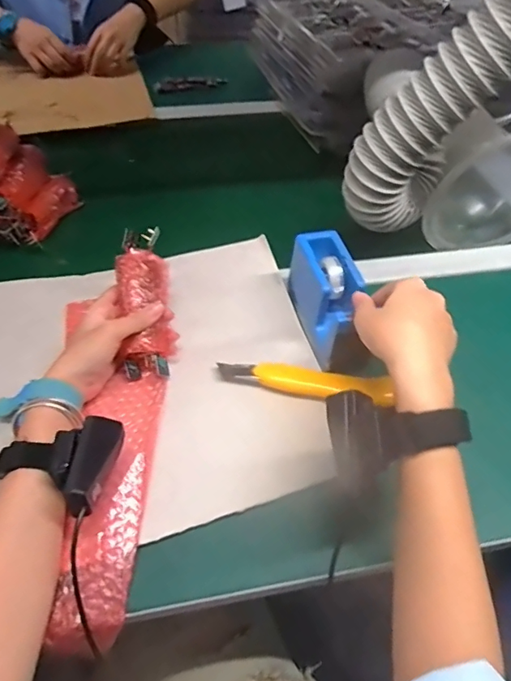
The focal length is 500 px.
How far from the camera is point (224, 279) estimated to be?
567 millimetres

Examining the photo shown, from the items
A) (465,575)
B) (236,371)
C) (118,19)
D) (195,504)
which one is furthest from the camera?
(118,19)

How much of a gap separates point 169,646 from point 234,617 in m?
0.066

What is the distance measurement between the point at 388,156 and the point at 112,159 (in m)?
0.432

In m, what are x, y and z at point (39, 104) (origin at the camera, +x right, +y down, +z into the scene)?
(-0.363, -0.397, 0.833)

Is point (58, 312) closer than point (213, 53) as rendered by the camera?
Yes

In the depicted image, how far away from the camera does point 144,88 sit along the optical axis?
0.907m

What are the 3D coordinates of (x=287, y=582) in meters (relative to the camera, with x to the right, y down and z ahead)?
(0.024, 0.179, 0.366)

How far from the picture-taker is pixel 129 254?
46.8cm

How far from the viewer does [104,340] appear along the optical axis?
429mm

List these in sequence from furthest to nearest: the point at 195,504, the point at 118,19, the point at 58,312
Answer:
the point at 118,19
the point at 58,312
the point at 195,504

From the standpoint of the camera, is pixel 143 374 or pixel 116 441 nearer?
pixel 116 441

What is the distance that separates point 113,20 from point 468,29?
71.9 cm

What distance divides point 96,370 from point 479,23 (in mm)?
440

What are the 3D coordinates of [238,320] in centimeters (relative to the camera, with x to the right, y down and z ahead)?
(-1.8, -2.2, 53.7)

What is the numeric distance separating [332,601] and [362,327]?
1.148 ft

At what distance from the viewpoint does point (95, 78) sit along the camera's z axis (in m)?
0.914

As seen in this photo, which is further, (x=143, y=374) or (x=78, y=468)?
(x=143, y=374)

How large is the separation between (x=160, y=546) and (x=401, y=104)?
0.438m

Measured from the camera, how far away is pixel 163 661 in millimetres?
462

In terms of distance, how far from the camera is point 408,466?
0.314 metres

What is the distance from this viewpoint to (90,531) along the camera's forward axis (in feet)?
1.218

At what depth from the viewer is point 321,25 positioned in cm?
82.3
